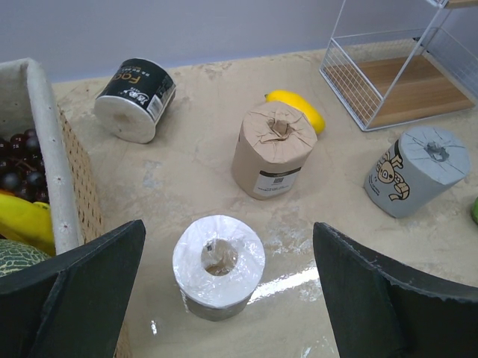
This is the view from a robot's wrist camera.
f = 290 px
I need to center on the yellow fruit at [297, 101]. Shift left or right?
right

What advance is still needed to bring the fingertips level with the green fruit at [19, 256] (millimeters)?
19 millimeters

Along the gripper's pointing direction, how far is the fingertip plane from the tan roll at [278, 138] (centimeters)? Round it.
22 centimeters

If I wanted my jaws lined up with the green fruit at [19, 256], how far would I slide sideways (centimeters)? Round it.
left by 15 centimeters

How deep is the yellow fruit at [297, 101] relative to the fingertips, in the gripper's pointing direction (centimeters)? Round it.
38 centimeters

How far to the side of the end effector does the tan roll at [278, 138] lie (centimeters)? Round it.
right by 6 centimeters

